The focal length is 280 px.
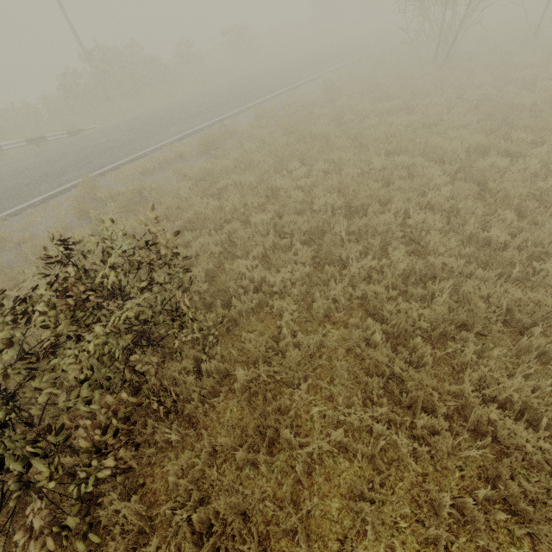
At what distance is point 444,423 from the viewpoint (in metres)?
2.97

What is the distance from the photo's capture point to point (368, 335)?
153 inches

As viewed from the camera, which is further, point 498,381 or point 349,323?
point 349,323

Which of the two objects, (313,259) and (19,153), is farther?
(19,153)

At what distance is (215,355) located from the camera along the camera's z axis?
4.15m

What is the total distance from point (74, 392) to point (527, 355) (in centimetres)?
494

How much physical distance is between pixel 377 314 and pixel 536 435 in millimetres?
2154

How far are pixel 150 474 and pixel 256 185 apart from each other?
6.63m

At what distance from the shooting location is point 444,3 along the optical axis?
1245 cm

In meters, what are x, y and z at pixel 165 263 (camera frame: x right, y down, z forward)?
(-1.65, -0.19, 4.11)

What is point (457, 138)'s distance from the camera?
24.4 feet

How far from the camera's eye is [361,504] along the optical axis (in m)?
2.56

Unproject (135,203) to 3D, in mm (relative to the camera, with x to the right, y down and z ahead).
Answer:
(-4281, -2226, 8430)

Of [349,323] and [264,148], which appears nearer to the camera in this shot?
[349,323]

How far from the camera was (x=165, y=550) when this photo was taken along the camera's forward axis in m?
2.72

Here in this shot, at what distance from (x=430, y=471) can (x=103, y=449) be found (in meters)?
3.38

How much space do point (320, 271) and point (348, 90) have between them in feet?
37.8

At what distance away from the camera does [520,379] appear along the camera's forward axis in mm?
3039

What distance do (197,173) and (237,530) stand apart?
8.27m

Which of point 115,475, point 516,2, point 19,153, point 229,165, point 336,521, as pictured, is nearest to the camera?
point 336,521

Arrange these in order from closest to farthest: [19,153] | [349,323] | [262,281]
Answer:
[349,323] < [262,281] < [19,153]

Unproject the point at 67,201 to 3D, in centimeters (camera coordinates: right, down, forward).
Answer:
(-693, -248, 918)

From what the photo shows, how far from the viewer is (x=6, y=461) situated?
6.12 ft
